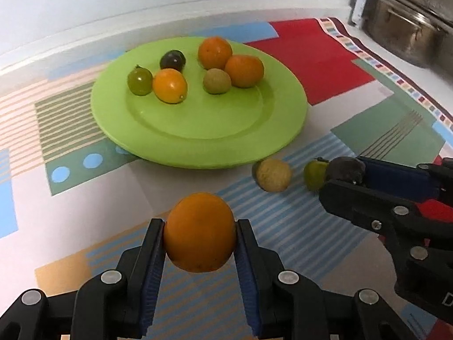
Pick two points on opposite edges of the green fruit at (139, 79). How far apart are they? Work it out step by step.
Physical size ≈ 3.0 cm
Endpoints: (139, 66), (139, 96)
Apparent size = 96 - 66 = 30 px
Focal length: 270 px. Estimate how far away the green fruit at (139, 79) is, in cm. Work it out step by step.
Depth = focal length × physical size / apparent size = 270 × 3.0 / 30 = 27.0 cm
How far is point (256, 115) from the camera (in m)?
0.256
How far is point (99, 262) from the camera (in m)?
0.163
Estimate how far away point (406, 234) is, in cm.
7.9
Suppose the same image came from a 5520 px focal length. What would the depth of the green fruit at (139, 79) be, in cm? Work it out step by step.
Depth = focal length × physical size / apparent size = 5520 × 3.0 / 30 = 552.0 cm
